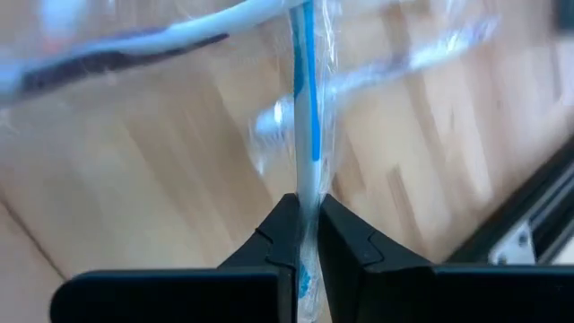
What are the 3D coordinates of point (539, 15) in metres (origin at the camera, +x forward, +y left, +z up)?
(0.249, -0.218, 0.123)

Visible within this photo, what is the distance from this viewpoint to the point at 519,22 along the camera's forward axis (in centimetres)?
23.8

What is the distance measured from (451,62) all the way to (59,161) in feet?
0.777

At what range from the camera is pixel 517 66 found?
0.793 feet

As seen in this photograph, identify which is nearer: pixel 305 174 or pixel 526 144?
pixel 305 174

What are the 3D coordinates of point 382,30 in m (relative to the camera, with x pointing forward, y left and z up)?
(0.177, -0.059, 0.078)

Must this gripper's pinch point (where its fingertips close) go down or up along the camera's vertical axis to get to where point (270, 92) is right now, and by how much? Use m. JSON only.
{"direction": "up", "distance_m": 0.052}

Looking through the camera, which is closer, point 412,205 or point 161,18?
point 161,18

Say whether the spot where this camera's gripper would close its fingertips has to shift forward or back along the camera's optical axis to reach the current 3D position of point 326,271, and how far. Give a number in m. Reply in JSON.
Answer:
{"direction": "back", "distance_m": 0.022}

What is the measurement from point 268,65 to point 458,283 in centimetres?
13.2

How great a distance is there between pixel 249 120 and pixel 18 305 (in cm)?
12.0

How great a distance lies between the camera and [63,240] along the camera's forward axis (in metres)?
0.117

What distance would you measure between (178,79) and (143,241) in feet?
0.243

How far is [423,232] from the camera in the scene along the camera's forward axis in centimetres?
21.1

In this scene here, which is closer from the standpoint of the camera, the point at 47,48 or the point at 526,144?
the point at 47,48

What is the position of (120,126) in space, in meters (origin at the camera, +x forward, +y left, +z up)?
(0.122, 0.069, 0.014)

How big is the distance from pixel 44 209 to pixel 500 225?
294 mm

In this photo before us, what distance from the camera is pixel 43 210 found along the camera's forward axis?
113 millimetres

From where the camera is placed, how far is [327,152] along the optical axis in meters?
0.168

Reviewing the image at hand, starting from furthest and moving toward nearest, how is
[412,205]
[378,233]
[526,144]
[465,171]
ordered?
[526,144] → [465,171] → [412,205] → [378,233]

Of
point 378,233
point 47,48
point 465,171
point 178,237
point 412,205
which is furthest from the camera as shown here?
point 465,171

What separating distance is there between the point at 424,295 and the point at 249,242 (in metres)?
0.041

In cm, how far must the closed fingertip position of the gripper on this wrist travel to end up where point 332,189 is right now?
6.5

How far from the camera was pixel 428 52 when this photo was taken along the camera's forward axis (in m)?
0.195

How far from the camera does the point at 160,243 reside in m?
0.133

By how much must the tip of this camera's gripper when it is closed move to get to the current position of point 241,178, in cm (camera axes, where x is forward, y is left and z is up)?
(3.8, 3.3, 0.9)

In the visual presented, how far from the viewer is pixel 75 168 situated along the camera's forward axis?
0.116 meters
